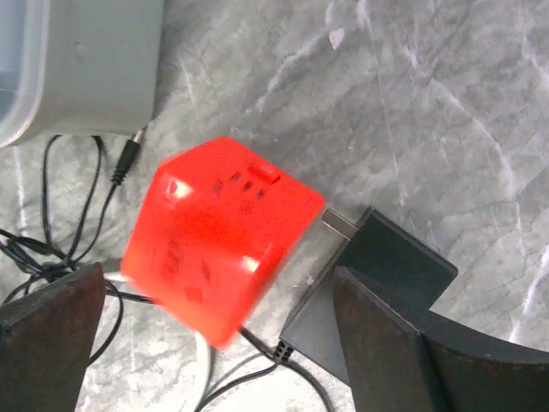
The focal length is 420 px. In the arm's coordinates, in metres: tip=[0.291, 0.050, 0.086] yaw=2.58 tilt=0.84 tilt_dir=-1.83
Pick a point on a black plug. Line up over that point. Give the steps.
Black plug: at (130, 152)
Where the gripper would land: (224, 272)
Offset right in the picture ≈ -0.078 m
Offset up in the picture ≈ 0.051 m
Picture right, in the arm's axes = (cos(yaw), sin(yaw)) = (cos(2.58), sin(2.58)) = (-0.846, 0.533)
Picture up, in the arm's axes = (-sin(yaw), cos(yaw)) = (-0.533, -0.846)
Move = offset right * picture right + offset up * picture up = -0.078 * (-0.846, 0.533) + 0.051 * (-0.533, -0.846) = (0.039, -0.085) m
Goal = tip + move = (0.291, 0.050) + (0.039, -0.085) = (0.330, -0.035) m
Length of the move = sqrt(0.039^2 + (-0.085)^2) = 0.094 m
Lined up already (within 0.02 m)? 0.094 >= 0.02, so no
